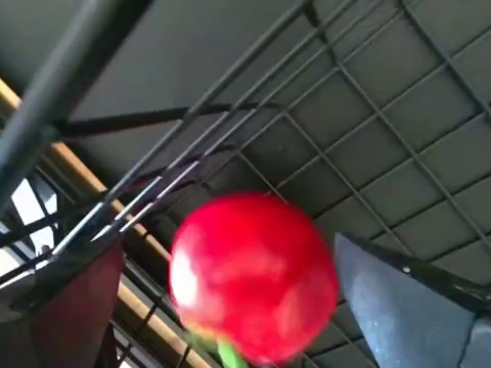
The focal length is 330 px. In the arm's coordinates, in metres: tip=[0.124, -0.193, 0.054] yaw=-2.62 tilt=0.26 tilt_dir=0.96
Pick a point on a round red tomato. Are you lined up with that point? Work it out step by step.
Round red tomato: at (253, 276)
Spot straight below the gripper: (240, 206)
Error right in the picture ≈ 0.007 m
Error up in the picture ≈ -0.019 m
Picture right, in the arm's axes = (cos(yaw), sin(yaw)) = (cos(-2.62), sin(-2.62)) = (-0.867, -0.498)
Picture up, in the arm's axes = (-sin(yaw), cos(yaw)) = (0.498, -0.867)
Move = error right × picture right + error up × picture up = 0.007 × (-0.867, -0.498) + (-0.019) × (0.498, -0.867) = (-0.016, 0.013) m
New position = tip + move = (0.124, -0.193) + (-0.016, 0.013) = (0.108, -0.180) m
Distance to move = √((-0.016)² + 0.013²) = 0.021 m
Lined up (within 0.02 m)? 0.021 ≥ 0.02, so no
